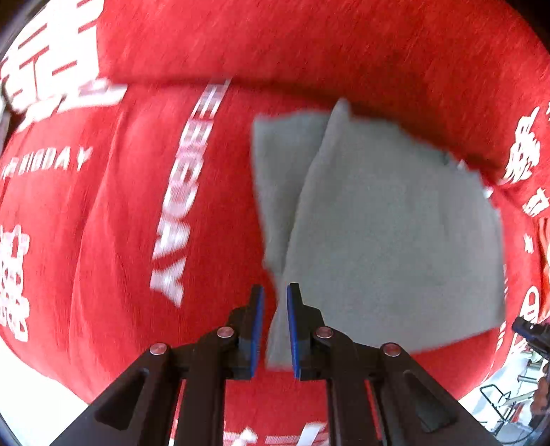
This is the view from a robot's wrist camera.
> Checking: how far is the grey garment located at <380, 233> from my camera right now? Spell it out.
Nineteen centimetres.
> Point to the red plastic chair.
Not found.
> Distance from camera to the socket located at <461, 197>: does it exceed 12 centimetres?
No socket in this image.
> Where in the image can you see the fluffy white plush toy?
Not in the image.
